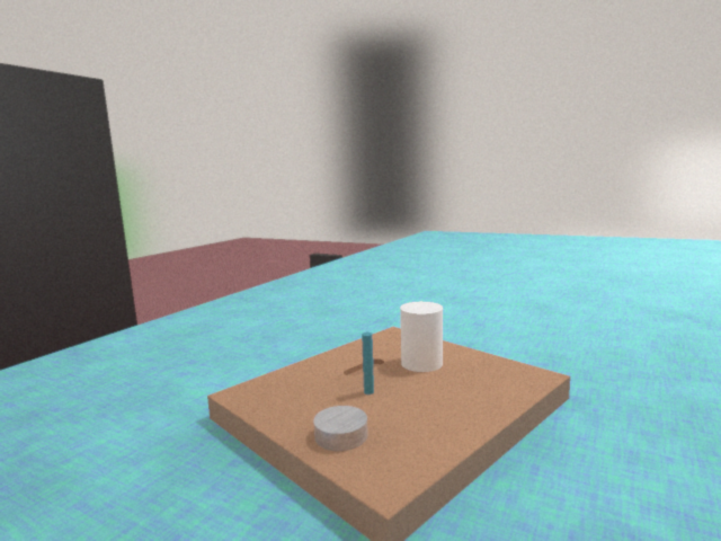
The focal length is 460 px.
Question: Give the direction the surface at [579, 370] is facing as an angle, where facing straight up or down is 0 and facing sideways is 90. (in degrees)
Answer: around 0 deg

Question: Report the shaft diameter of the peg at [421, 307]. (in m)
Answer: around 0.03 m

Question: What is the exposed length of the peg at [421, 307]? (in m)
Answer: around 0.05 m

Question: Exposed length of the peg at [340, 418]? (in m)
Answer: around 0.01 m

